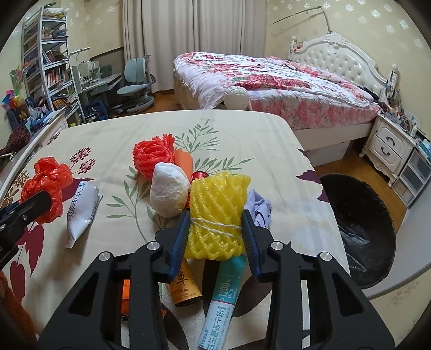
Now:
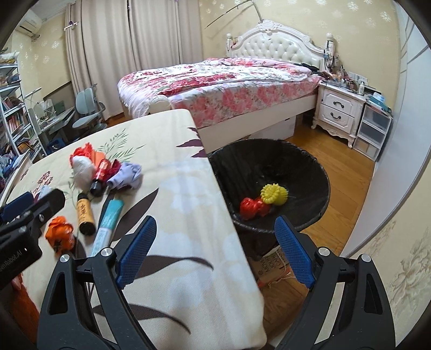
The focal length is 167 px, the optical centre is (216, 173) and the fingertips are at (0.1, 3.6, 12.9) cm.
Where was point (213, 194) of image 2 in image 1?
[343, 256]
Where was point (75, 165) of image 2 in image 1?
[161, 181]
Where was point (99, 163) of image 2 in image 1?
[192, 175]
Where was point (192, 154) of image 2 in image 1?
[317, 195]
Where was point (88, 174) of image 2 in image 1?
[184, 200]
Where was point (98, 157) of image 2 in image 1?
[183, 161]
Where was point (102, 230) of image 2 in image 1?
[222, 306]
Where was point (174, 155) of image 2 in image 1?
[298, 190]
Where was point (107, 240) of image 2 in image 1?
[228, 319]
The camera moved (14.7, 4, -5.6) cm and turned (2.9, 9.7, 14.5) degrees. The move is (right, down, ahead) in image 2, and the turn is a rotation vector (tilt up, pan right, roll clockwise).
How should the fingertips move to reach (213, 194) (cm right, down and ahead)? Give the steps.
Match in image 1: (343, 256)
Lens distortion: too large to triangulate
Estimated depth: about 21.0 cm
Right of the camera = (x - centre x) * depth / focal length = (213 - 216) * 21.0 / 167 = -0.4 cm
Down from the camera = (y - centre y) * depth / focal length = (194 - 173) * 21.0 / 167 = 2.6 cm
Offset = (right, down, depth) - fingertips = (-0.4, 2.6, 21.0) - (0.1, 3.6, 12.9) = (-0.5, -1.0, 8.1) cm
If I closed now, would that point be between the fingertips? no
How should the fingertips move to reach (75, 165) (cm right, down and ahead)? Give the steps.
Match in image 1: (161, 181)
Lens distortion: too large to triangulate
Estimated depth: about 18.4 cm
Right of the camera: about -21.4 cm
Down from the camera: about -1.2 cm
Offset = (right, down, depth) - fingertips = (-21.4, -1.2, 18.4) - (0.1, 3.6, 12.9) = (-21.5, -4.8, 5.5) cm
If I closed now, would that point be between the fingertips? no
